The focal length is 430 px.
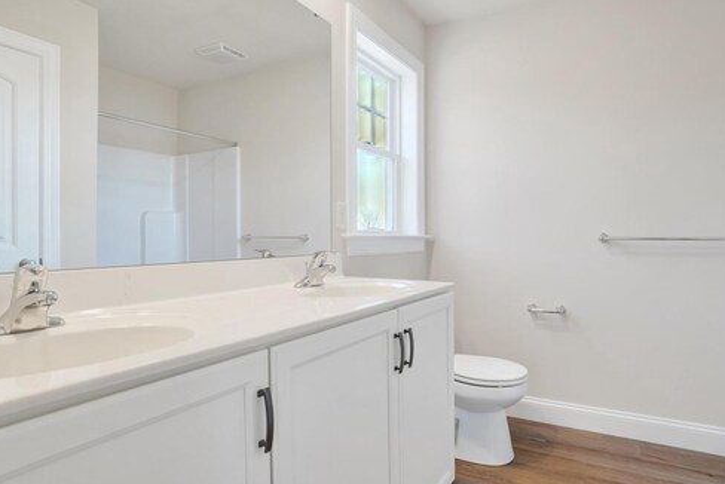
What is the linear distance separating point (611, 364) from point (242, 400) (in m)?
2.05

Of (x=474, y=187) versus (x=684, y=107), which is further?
(x=474, y=187)

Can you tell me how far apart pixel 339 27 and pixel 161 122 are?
987 millimetres

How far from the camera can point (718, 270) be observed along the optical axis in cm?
189

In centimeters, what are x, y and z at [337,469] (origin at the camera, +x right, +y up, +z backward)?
(-5, -54, -102)

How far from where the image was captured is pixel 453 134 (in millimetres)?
2589

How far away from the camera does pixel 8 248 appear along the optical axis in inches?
38.9

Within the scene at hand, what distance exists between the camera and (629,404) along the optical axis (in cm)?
209

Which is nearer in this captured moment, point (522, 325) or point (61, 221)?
point (61, 221)

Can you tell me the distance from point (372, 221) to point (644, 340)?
5.06 ft

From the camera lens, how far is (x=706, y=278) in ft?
6.27

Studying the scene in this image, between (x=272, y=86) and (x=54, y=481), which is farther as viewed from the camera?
(x=272, y=86)

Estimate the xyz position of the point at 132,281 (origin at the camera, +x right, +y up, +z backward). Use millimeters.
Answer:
(-603, -104, -1193)

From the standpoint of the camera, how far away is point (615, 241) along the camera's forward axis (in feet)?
6.91

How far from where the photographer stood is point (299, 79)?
175 cm

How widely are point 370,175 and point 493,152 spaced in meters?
0.74

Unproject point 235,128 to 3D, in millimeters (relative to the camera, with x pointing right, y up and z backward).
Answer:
(-432, 393, -1526)

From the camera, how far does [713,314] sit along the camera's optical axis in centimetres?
190

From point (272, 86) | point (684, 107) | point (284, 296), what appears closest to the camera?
point (284, 296)

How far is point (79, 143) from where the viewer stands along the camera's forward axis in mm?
1112

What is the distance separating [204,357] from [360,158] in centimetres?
177

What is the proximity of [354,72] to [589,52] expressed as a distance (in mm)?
1269

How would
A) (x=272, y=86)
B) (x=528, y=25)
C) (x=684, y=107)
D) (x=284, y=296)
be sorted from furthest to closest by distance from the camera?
(x=528, y=25)
(x=684, y=107)
(x=272, y=86)
(x=284, y=296)
